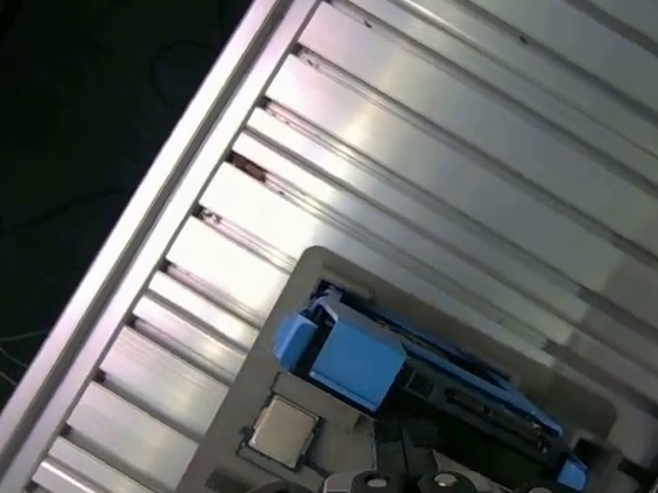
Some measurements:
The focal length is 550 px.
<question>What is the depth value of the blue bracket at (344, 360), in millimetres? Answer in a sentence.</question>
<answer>Looking through the camera, the blue bracket at (344, 360) is about 183 mm away.</answer>
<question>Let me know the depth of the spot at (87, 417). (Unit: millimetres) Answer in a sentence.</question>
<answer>From the viewpoint of this photo, the spot at (87, 417) is 352 mm away.</answer>
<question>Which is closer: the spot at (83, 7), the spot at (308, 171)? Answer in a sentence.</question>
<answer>Of the spot at (308, 171) and the spot at (83, 7), the one nearer the lens is the spot at (308, 171).</answer>
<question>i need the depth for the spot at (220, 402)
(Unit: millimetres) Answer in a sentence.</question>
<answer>The camera sees the spot at (220, 402) at a depth of 347 mm.</answer>
